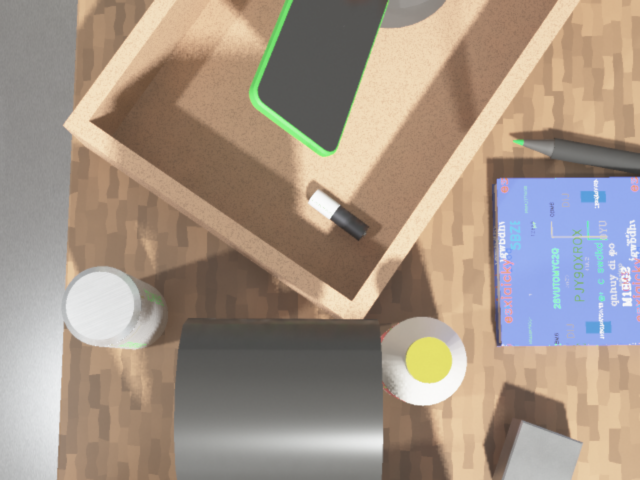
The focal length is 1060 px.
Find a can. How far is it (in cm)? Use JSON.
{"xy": [113, 309], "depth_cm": 70.0}
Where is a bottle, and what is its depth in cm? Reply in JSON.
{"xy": [422, 361], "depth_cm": 68.5}
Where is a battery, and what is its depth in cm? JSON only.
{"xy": [338, 215], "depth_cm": 82.5}
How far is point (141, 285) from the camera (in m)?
0.737
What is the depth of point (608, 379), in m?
0.827
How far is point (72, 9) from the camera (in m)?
1.760
